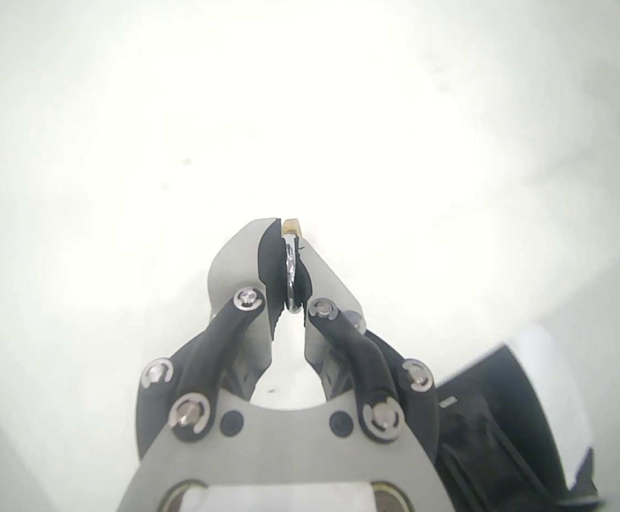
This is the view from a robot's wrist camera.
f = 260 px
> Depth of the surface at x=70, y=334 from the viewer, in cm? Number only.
18
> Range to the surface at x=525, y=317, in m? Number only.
0.24
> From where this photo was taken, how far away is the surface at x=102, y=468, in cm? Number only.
20
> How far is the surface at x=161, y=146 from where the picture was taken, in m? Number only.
0.19
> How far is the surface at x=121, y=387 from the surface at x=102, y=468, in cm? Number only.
8
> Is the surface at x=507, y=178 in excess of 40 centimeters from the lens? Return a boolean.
False
